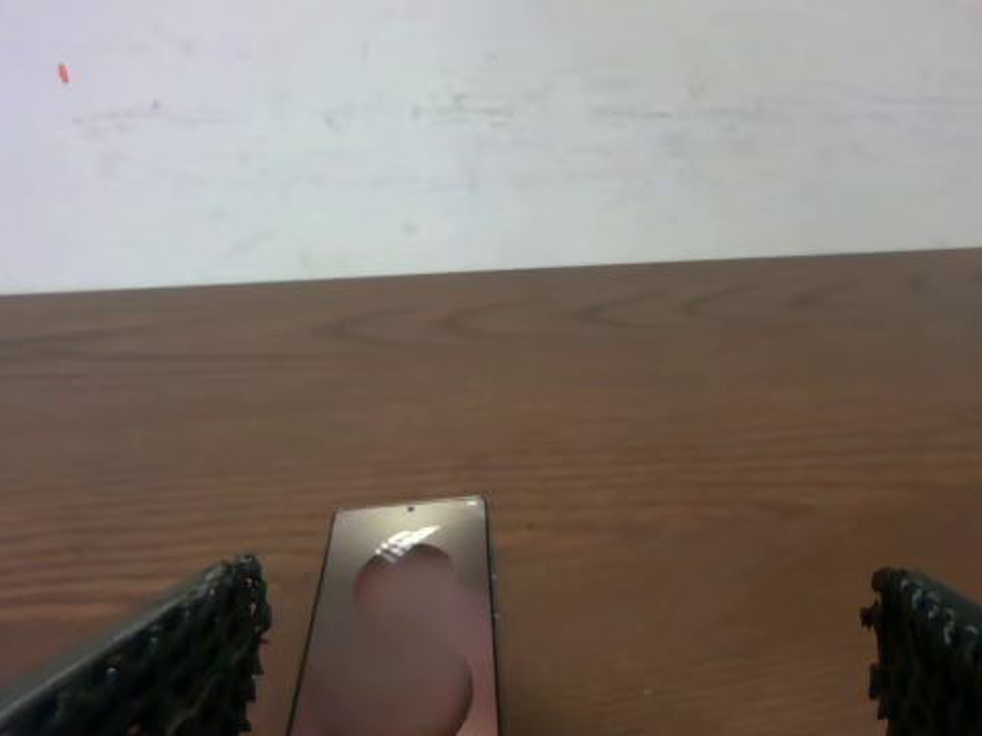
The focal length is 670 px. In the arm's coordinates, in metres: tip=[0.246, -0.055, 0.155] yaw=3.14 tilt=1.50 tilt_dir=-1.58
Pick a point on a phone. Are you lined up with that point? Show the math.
Phone: pixel (399, 663)
Going straight down, the gripper lands: below the picture
Gap right in the picture ≈ -0.065 m
Gap up in the picture ≈ 0.104 m
Picture right, in the arm's axes = (cos(yaw), sin(yaw)) = (cos(3.14), sin(3.14)) = (-1.000, 0.002)
Picture up, in the arm's axes = (-sin(yaw), cos(yaw)) = (-0.002, -1.000)
Move = gap right × picture right + gap up × picture up = -0.065 × (-1.000, 0.002) + 0.104 × (-0.002, -1.000) = (0.065, -0.104) m
Goal = tip + move = (0.246, -0.055) + (0.065, -0.104) = (0.311, -0.159) m
Length of the move = √(0.065² + (-0.104)²) = 0.123 m
Lined up (within 0.02 m)? 0.123 ≥ 0.02, so no
